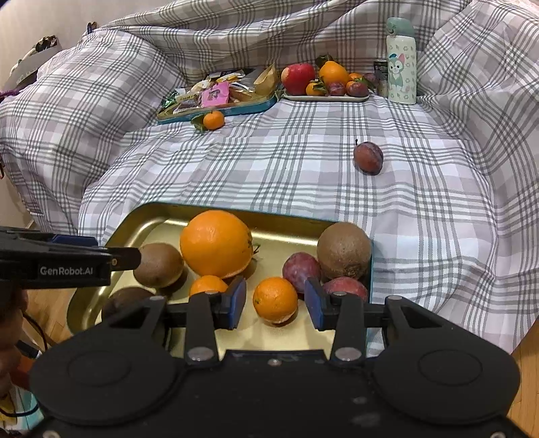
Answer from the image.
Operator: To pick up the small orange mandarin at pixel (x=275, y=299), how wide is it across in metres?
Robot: approximately 0.04 meters
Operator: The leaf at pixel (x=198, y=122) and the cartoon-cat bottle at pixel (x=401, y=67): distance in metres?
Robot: approximately 0.43 meters
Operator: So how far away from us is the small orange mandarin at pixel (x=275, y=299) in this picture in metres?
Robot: approximately 0.20 meters
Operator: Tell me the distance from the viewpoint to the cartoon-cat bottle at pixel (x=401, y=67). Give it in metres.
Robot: approximately 0.39 meters
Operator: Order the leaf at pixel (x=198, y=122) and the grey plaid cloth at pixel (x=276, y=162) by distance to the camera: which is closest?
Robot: the grey plaid cloth
